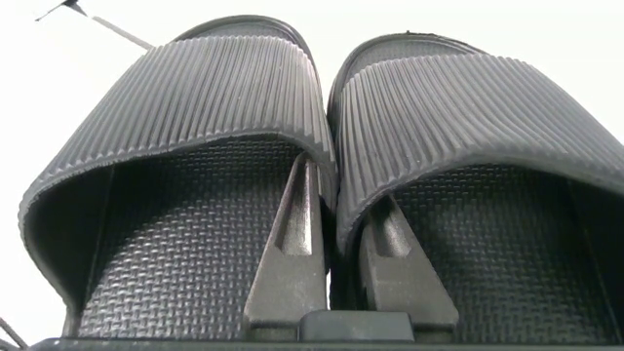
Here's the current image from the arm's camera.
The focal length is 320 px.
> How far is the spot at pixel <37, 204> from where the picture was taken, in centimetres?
The depth is 10 cm.
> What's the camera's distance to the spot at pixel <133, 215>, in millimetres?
About 139 mm from the camera.
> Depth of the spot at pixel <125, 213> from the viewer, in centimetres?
Maybe 14 cm.
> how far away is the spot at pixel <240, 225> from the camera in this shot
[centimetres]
The camera is 14 cm from the spot at pixel <240, 225>.
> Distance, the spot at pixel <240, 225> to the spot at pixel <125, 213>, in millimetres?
They're about 51 mm apart.
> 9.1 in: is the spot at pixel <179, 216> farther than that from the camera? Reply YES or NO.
NO.
